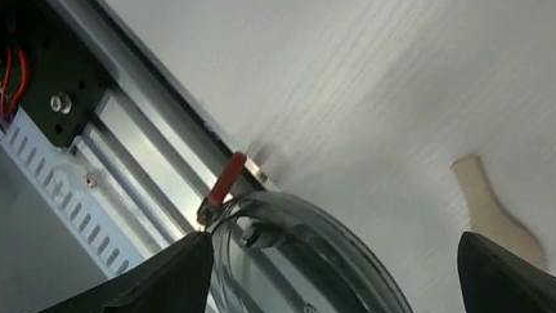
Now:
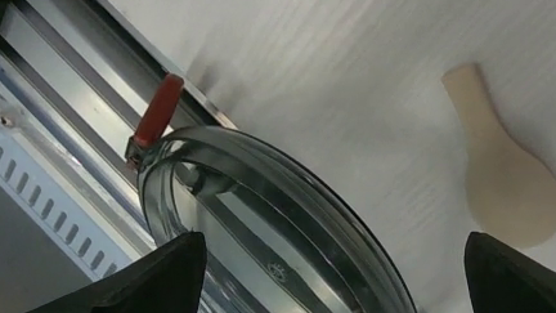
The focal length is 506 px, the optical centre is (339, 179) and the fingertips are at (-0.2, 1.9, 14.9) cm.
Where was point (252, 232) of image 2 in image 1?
[289, 282]
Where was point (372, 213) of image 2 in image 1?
[394, 268]
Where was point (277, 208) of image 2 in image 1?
[323, 255]
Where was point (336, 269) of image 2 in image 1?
[367, 309]
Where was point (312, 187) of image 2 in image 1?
[351, 244]
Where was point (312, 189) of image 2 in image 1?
[351, 246]
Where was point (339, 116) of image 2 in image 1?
[368, 191]
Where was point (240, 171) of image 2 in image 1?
[292, 225]
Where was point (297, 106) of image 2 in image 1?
[335, 181]
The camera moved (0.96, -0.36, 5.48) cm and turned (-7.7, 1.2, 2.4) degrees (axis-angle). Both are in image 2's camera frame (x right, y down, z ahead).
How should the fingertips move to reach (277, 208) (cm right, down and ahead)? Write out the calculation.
In image 1: (323, 255)
Lens distortion: small
Without the rotation = (323, 255) rotated by (7.7, -1.2, -2.4) degrees = (314, 187)
Disparity in x = 314 - 277 = 37 px
Pixels from centre = 314 - 339 = -25 px
Depth = (focal length * move right - pixels from centre * move ahead) / disparity = (506 * 0.96 - (-25) * 5.48) / 37 = (485.76 - (-137)) / 37 = 622.76 / 37 = 16.8 cm
Right of the camera = (x - centre x) * depth / focal length = (277 - 339) * 16.8 / 506 = -2.1 cm
Down from the camera = (y - centre y) * depth / focal length = (208 - 179) * 16.8 / 506 = 1.0 cm
From the fingertips = (right, down, depth) - fingertips = (-2.1, 1.0, 16.8) - (-0.2, 1.9, 14.9) = (-1.9, -0.9, 1.9) cm
If I closed now, would that point be between the fingertips? no
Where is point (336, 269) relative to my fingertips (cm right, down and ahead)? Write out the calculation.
In image 1: (367, 309)
Lens distortion: small
Without the rotation = (367, 309) rotated by (7.7, -1.2, -2.4) degrees = (360, 237)
Disparity in y = 237 - 269 = -32 px
Pixels from centre = 237 - 179 = 58 px
Depth = (focal length * move down - pixels from centre * move ahead) / disparity = (506 * (-0.36) - 58 * 5.48) / (-32) = (-182.16 - 317.84) / (-32) = -500 / (-32) = 15.6 cm
Right of the camera = (x - centre x) * depth / focal length = (336 - 339) * 15.6 / 506 = -0.1 cm
Down from the camera = (y - centre y) * depth / focal length = (269 - 179) * 15.6 / 506 = 2.8 cm
From the fingertips = (right, down, depth) - fingertips = (-0.1, 2.8, 15.6) - (-0.2, 1.9, 14.9) = (0.1, 0.9, 0.7) cm
If I closed now, would that point be between the fingertips? maybe
